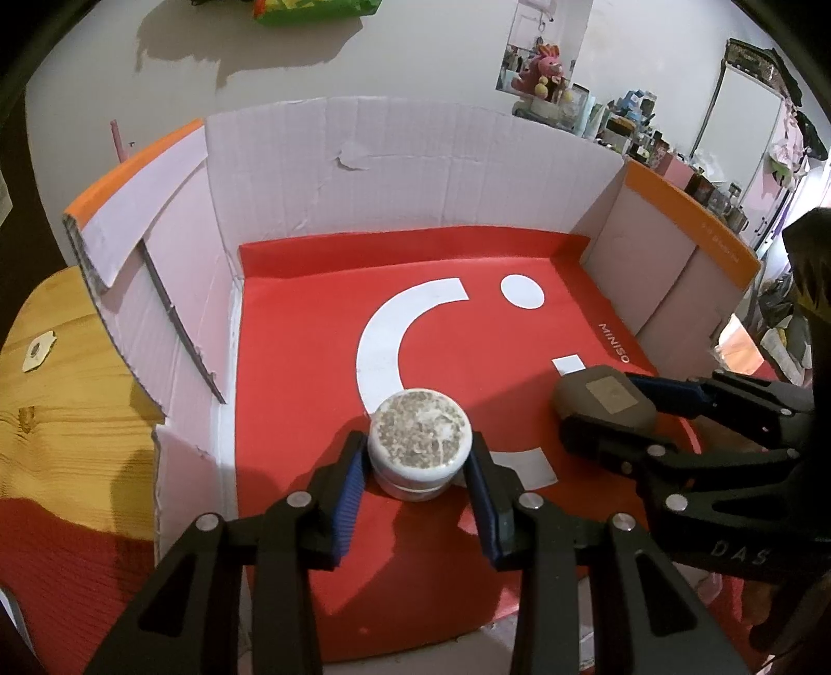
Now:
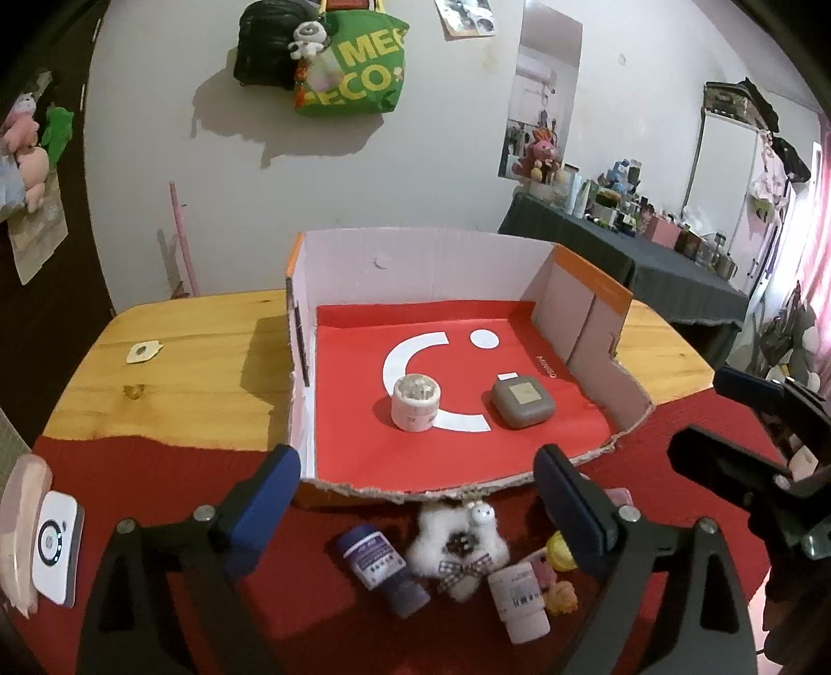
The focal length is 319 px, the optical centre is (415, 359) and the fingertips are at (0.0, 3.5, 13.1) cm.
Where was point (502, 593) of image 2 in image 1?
out of view
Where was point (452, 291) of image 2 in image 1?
[473, 213]
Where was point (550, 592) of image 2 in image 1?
out of view
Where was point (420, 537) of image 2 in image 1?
out of view
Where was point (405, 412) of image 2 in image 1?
[399, 483]
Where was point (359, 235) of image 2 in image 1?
[317, 112]
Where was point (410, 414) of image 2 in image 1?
[409, 488]
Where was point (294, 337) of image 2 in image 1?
[164, 330]
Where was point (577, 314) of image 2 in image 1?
[662, 269]
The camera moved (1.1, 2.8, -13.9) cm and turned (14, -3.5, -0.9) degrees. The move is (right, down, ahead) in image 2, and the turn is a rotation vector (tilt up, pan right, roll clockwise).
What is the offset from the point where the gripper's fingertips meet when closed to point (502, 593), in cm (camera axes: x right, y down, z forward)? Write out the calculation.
In image 1: out of view, so can't triangulate
Estimated depth: about 13.5 cm
Right of the camera: about 4.7 cm
Down from the camera: about 12.7 cm
Offset = (right, down, depth) - fingertips = (4.7, 12.7, 13.5) - (0.0, 3.5, 13.1) = (4.7, 9.2, 0.4) cm
Between the fingers? no
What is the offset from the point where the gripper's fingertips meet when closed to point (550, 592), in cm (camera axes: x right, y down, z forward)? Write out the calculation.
In image 1: out of view, so can't triangulate
Estimated depth: about 13.9 cm
Right of the camera: about 8.0 cm
Down from the camera: about 13.8 cm
Offset = (right, down, depth) - fingertips = (8.0, 13.8, 13.9) - (0.0, 3.5, 13.1) = (8.0, 10.3, 0.8) cm
Between the fingers? no
